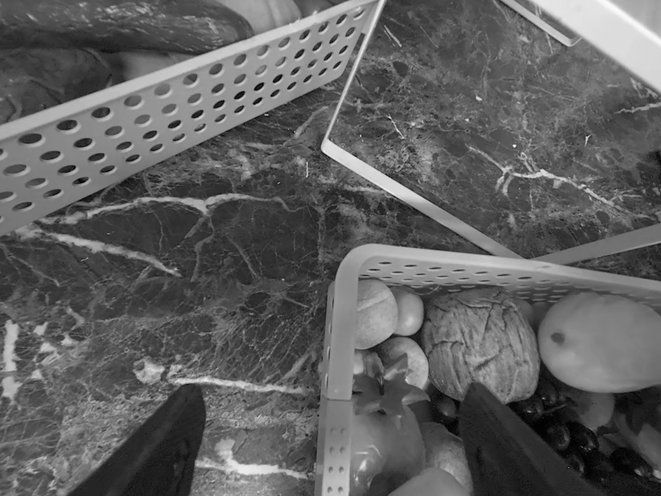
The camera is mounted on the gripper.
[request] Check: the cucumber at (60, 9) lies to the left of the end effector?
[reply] Yes
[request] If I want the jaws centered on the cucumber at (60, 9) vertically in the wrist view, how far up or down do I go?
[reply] Up: 10.7 cm
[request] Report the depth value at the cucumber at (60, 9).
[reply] Roughly 13.3 cm
